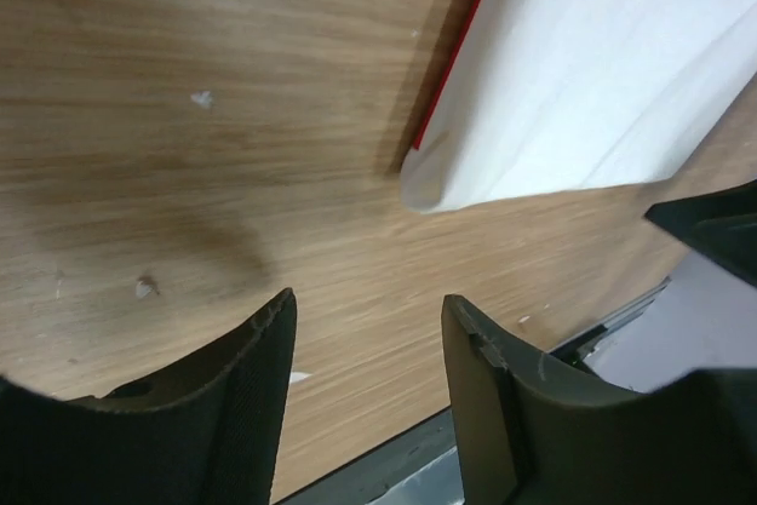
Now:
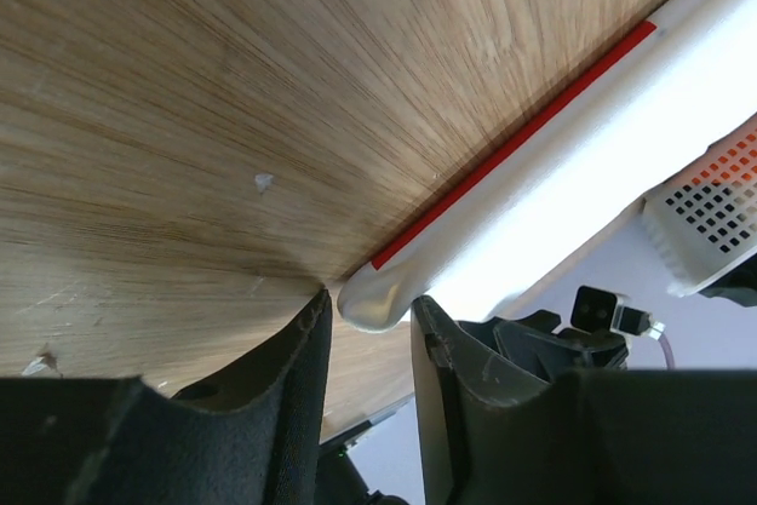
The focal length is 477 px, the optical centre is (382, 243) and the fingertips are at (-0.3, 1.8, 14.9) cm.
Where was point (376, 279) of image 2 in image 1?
[422, 160]
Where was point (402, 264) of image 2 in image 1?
[442, 136]
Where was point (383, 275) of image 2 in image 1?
[427, 154]
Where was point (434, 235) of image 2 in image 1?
[453, 93]
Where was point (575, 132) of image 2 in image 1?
out of view
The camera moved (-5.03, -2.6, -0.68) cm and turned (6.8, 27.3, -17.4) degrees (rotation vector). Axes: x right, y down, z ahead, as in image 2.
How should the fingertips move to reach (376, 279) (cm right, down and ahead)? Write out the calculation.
Match in image 1: (422, 160)
Lens distortion: small
Corrected for the turn = (422, 160) rotated by (-6.8, -27.3, 17.4) degrees = (205, 194)
Disparity in x = 205 - 376 = -171 px
Pixels from centre = 205 - 382 = -177 px
Depth = (focal length × move right - pixels from centre × move ahead) / disparity = (477 × (-5.03) - (-177) × (-0.68)) / (-171) = (-2399.31 - 120.36) / (-171) = -2519.67 / (-171) = 14.7 cm
Right of the camera = (x - centre x) × depth / focal length = (376 - 382) × 14.7 / 477 = -0.2 cm
Down from the camera = (y - centre y) × depth / focal length = (279 - 243) × 14.7 / 477 = 1.1 cm
Offset = (right, down, depth) - fingertips = (-0.2, 1.1, 14.7) - (-0.3, 1.8, 14.9) = (0.1, -0.7, -0.2) cm
If I closed now, would that point be between the fingertips? yes
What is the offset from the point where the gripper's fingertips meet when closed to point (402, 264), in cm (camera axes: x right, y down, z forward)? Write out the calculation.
Match in image 1: (442, 136)
Lens distortion: small
Corrected for the turn = (442, 136) rotated by (-6.8, -27.3, 17.4) degrees = (234, 179)
Disparity in x = 234 - 402 = -168 px
Pixels from centre = 234 - 382 = -148 px
Depth = (focal length × move right - pixels from centre × move ahead) / disparity = (477 × (-5.03) - (-148) × (-0.68)) / (-168) = (-2399.31 - 100.64) / (-168) = -2499.95 / (-168) = 14.9 cm
Right of the camera = (x - centre x) × depth / focal length = (402 - 382) × 14.9 / 477 = 0.6 cm
Down from the camera = (y - centre y) × depth / focal length = (264 - 243) × 14.9 / 477 = 0.7 cm
Offset = (right, down, depth) - fingertips = (0.6, 0.7, 14.9) - (-0.3, 1.8, 14.9) = (0.9, -1.1, 0.0) cm
If I closed now, would that point be between the fingertips? maybe
